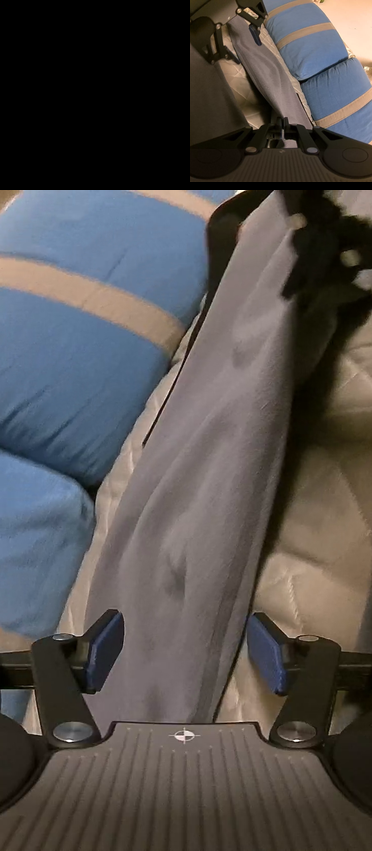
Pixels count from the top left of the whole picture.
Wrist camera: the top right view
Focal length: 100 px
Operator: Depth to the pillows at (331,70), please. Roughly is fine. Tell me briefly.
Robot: The z-distance from the camera to the pillows at (331,70) is 0.39 meters.
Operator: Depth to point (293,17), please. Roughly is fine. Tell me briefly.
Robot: The z-distance from the camera to point (293,17) is 0.42 meters.
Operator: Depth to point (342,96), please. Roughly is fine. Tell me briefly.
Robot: The z-distance from the camera to point (342,96) is 0.36 meters.
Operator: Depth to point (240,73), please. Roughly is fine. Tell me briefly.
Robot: The z-distance from the camera to point (240,73) is 0.21 meters.
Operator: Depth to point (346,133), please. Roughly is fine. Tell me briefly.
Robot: The z-distance from the camera to point (346,133) is 0.33 meters.
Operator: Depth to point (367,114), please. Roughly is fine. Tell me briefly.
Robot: The z-distance from the camera to point (367,114) is 0.31 meters.
